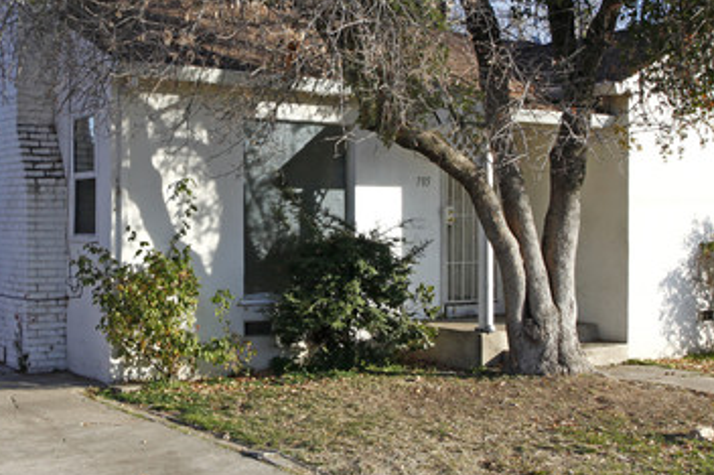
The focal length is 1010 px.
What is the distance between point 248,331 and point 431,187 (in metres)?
2.78

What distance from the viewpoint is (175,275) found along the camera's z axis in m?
8.92

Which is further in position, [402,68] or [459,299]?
[459,299]

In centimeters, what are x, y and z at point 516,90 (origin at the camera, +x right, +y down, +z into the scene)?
(147, -137, 956)

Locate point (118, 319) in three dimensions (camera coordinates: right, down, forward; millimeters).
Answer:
(-2082, 721, 8742)

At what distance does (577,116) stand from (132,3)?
400 cm

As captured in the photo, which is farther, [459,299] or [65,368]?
[459,299]

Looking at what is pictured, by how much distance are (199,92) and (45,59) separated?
1463mm

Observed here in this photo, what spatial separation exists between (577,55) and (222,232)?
3663 mm

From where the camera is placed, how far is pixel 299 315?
967 centimetres

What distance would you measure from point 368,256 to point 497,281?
297 cm

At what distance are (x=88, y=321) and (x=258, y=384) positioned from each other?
1.74 metres

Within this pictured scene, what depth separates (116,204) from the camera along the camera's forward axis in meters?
9.01

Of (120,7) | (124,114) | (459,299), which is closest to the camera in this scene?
(120,7)

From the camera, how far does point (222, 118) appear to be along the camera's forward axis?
30.3ft

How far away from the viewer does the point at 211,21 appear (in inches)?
319

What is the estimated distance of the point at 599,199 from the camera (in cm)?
1201

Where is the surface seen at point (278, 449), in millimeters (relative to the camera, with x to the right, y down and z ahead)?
(-539, 1444, 6985)

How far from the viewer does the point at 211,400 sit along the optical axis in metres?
8.56

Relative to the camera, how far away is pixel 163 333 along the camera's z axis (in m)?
8.84

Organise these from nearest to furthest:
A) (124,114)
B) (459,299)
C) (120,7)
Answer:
1. (120,7)
2. (124,114)
3. (459,299)

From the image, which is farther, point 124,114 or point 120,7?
point 124,114

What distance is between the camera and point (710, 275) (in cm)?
1257
